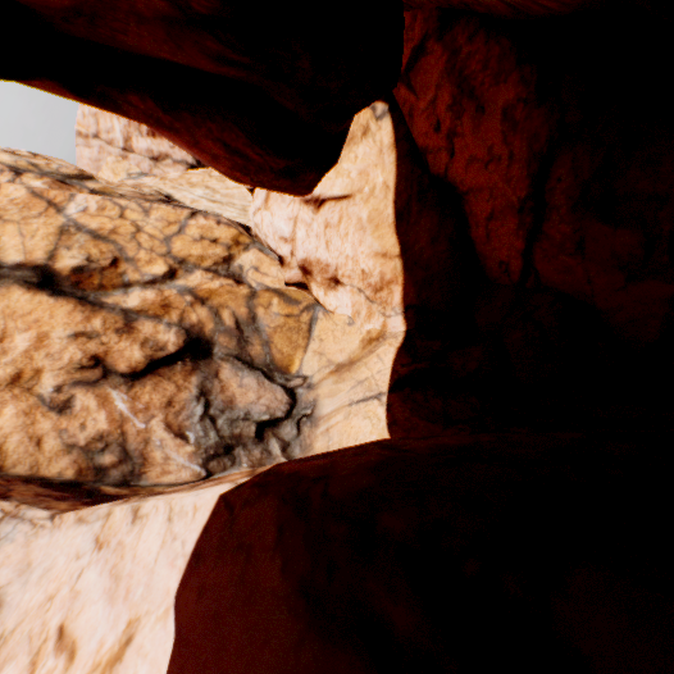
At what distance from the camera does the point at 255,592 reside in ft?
13.0

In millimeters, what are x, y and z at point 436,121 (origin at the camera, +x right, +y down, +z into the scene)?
(2844, -6121, 11788)

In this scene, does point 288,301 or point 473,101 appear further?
point 288,301

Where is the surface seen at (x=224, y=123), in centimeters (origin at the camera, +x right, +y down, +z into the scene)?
(-126, -242, 483)

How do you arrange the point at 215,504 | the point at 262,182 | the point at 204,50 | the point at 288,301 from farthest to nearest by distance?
the point at 288,301, the point at 262,182, the point at 215,504, the point at 204,50

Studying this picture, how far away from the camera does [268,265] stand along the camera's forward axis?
1674 cm

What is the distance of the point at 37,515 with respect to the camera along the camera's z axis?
8.28m

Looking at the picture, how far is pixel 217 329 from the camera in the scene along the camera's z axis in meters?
15.4

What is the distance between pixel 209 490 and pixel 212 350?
32.2 feet

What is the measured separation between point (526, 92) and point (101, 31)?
30.0ft

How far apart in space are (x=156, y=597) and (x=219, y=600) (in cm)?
108

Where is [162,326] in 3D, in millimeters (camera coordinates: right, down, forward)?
(-6093, -362, 14700)

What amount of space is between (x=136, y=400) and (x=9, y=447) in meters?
3.27

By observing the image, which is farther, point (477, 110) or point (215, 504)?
point (477, 110)

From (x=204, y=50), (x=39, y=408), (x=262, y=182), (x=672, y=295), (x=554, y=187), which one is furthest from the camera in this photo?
(x=39, y=408)

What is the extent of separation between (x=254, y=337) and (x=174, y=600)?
11.7m

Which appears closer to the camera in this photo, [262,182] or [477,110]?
[262,182]

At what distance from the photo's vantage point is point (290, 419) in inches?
583

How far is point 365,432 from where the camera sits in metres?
11.9

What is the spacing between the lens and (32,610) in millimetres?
6220

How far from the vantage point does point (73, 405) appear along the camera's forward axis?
41.4 ft

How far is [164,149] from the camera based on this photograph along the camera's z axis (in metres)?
31.1

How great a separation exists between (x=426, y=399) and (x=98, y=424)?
385 inches
